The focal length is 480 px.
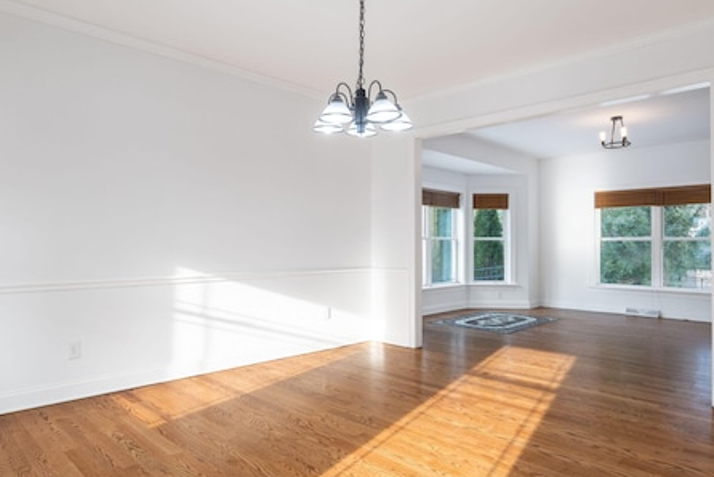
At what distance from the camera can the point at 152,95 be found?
384cm

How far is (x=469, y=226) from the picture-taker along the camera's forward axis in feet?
29.8

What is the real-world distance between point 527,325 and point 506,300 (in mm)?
1913

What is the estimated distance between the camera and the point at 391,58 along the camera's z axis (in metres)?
4.28

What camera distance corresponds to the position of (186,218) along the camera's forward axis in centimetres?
404

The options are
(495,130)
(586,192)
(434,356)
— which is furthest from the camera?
(586,192)

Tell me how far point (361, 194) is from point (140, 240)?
2.66 meters

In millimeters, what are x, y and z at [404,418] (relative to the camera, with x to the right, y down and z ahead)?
(302, 1194, 3241)

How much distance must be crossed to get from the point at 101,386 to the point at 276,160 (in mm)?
2545

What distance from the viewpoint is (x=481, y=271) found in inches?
360

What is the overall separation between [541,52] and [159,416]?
4.11 m

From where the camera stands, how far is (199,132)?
4148 mm

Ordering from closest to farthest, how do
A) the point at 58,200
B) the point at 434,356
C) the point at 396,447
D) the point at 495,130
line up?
1. the point at 396,447
2. the point at 58,200
3. the point at 434,356
4. the point at 495,130

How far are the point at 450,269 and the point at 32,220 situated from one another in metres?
7.03

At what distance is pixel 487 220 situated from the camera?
9231 millimetres

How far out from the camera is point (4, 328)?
120 inches

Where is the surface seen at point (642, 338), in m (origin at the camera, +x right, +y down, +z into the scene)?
(3.52, 1.24, 6.32)

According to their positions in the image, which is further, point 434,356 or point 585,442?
point 434,356

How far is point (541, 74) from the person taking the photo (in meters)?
4.49

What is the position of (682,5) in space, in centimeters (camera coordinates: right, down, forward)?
(218, -157, 346)

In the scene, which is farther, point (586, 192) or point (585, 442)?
point (586, 192)

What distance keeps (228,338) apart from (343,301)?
150 centimetres

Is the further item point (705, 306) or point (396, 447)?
point (705, 306)
